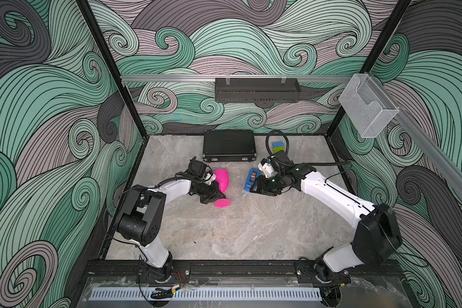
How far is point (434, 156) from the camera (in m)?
0.608
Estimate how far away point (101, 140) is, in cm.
87.1
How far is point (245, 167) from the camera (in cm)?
107.7
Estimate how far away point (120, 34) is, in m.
0.835
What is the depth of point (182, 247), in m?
0.815
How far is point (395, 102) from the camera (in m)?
0.777
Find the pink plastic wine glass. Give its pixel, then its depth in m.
(222, 175), 0.934 m
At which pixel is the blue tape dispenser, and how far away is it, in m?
(254, 173), 0.996 m
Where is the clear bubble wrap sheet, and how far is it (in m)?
(192, 213), 0.896 m
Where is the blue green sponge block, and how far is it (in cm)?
(277, 147), 115.2 cm
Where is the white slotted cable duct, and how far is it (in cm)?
(183, 294), 71.1 cm
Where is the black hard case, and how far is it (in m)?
(237, 140), 1.169 m
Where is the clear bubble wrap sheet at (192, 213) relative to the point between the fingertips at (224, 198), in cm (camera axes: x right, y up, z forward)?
-14.7, -7.3, 0.5
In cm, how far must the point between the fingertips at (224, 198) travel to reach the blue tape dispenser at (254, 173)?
21.0
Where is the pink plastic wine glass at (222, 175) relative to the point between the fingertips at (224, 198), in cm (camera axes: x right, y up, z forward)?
-1.1, 9.7, 4.3
